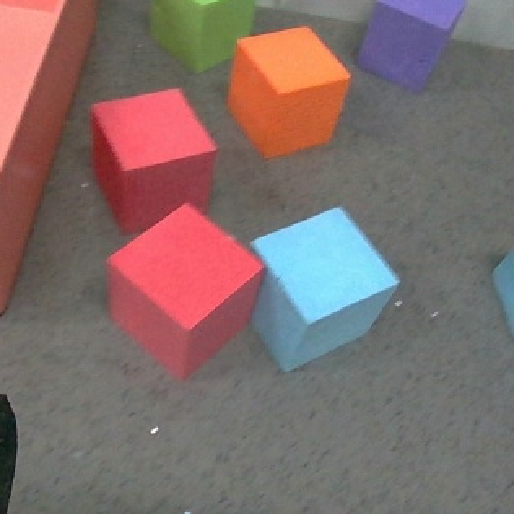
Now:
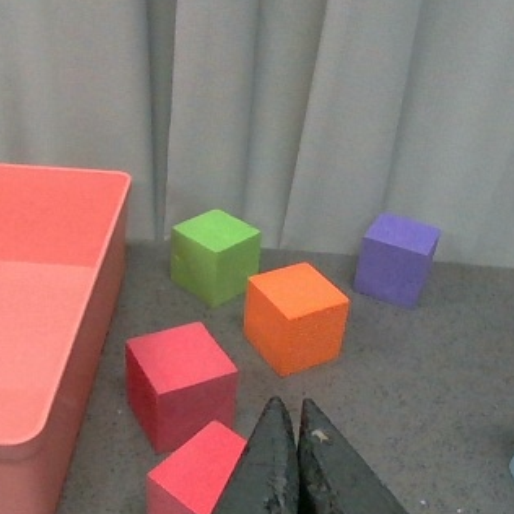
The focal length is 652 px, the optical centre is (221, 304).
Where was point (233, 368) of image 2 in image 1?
[211, 146]
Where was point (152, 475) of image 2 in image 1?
[113, 259]
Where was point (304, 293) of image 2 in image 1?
[300, 64]
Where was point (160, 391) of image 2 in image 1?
[127, 166]
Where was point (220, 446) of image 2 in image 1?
[190, 233]
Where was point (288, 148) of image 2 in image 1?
out of view
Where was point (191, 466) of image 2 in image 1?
[156, 252]
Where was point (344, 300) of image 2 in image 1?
[344, 75]
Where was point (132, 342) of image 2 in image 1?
[99, 107]
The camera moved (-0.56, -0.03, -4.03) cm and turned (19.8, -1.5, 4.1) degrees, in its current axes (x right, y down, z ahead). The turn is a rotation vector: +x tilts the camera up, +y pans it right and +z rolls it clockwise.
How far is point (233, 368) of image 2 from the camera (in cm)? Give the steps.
Match in image 1: (211, 146)
Lens distortion: small
With the camera's turn undone = (211, 146) rotated by (-19.8, 1.5, -4.1) degrees = (225, 375)
Shift in x = 225 − 233 = -8 px, too small to triangulate
Estimated depth ≈ 44.2 cm
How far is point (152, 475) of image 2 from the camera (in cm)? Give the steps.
Match in image 1: (113, 259)
Lens distortion: small
With the camera's turn undone = (113, 259) rotated by (-19.8, 1.5, -4.1) degrees = (132, 496)
Shift in y = 496 − 475 = 21 px
Pixels from centre = 496 − 304 = 192 px
Depth = (focal length × move down − pixels from centre × move ahead) ÷ shift = (652 × (-0.03) − 192 × (-4.03)) ÷ 21 = (-19.56 − (-773.76)) ÷ 21 = 754.2 ÷ 21 = 35.9 cm
